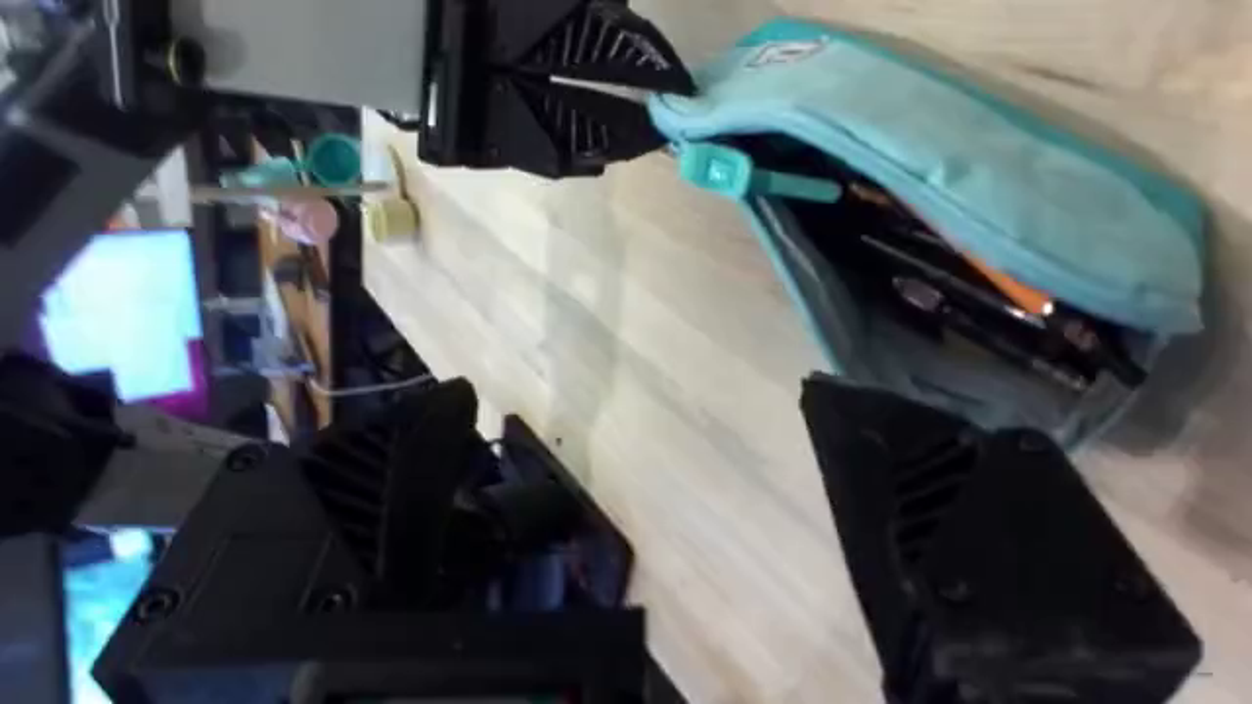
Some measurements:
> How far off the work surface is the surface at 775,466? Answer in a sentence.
Measured up from the work surface, the surface at 775,466 is at 0 millimeters.
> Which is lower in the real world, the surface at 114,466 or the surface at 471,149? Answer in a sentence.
Of the surface at 114,466 and the surface at 471,149, the surface at 471,149 is lower.
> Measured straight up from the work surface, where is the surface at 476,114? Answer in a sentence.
Relative to the work surface, the height of the surface at 476,114 is 136 millimeters.
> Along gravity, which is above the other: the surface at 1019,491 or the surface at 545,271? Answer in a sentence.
The one that's higher is the surface at 1019,491.
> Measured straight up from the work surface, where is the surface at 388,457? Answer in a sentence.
Measured up from the work surface, the surface at 388,457 is at 257 millimeters.
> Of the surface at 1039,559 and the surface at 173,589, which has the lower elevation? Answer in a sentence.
Of the surface at 1039,559 and the surface at 173,589, the surface at 1039,559 is lower.
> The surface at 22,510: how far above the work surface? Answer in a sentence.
The surface at 22,510 is 341 millimeters above the work surface.
